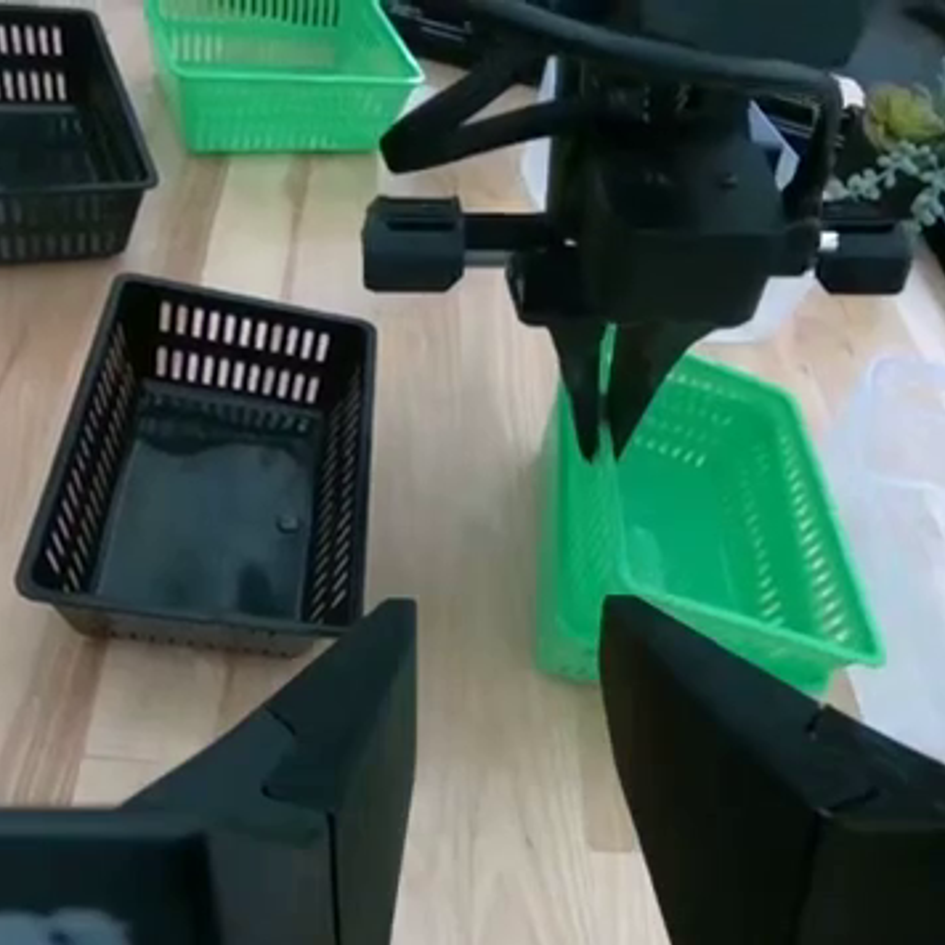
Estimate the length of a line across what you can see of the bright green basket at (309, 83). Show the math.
Actual size ≈ 14.7 cm
Edges: (160, 75), (420, 75)
Size in pixels = 420 - 160 = 260 px
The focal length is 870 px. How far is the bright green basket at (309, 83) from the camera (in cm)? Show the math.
Depth = focal length * actual size / size in pixels = 870 * 14.7 / 260 = 49.2 cm
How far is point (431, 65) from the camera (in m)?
0.63
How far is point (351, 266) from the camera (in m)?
0.47
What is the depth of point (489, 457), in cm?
41.9
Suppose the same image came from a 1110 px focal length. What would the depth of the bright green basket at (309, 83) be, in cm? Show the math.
Depth = focal length * actual size / size in pixels = 1110 * 14.7 / 260 = 62.8 cm
